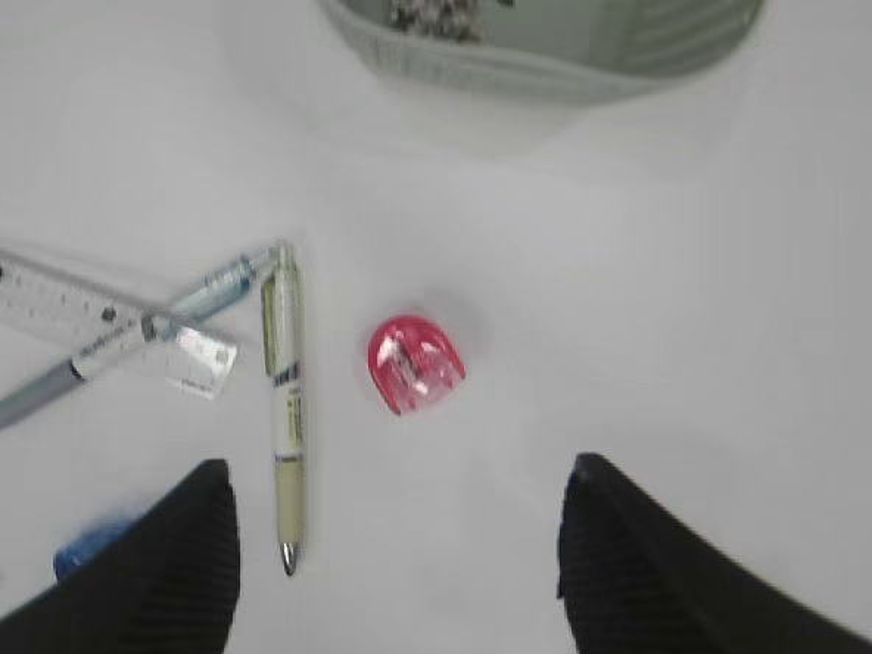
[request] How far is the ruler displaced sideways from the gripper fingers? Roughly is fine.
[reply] left by 13 cm
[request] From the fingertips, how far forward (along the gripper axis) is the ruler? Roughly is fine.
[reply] 19 cm
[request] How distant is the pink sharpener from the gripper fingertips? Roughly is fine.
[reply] 18 cm
